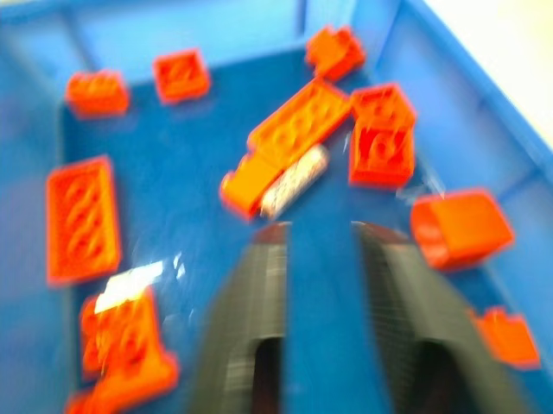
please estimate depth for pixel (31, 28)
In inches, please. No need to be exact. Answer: Around 8 inches
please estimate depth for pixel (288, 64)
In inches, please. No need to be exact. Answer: Around 9 inches
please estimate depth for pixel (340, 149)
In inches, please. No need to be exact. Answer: Around 8 inches
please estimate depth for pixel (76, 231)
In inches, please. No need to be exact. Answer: Around 7 inches
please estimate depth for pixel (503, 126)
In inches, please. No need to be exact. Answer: Around 6 inches
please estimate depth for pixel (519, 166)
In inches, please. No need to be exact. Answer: Around 6 inches
